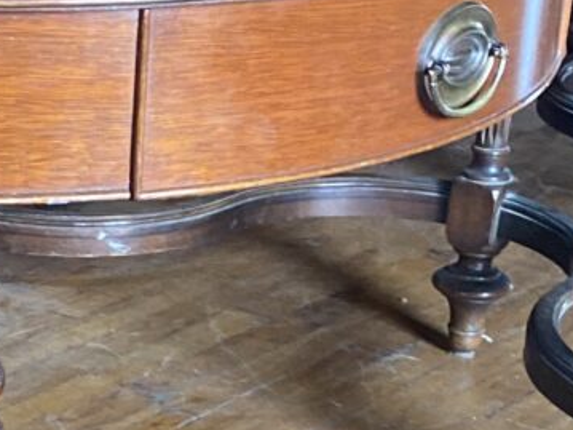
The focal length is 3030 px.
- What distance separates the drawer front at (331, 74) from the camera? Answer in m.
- 1.491 m.
